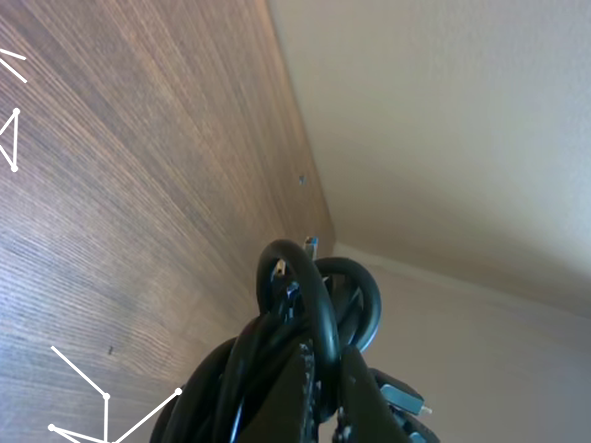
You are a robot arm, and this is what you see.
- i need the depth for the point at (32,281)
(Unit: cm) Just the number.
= 27.2
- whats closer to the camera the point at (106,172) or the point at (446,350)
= point at (106,172)
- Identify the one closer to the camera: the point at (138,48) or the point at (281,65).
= point at (138,48)
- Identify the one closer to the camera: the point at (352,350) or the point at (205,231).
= point at (352,350)
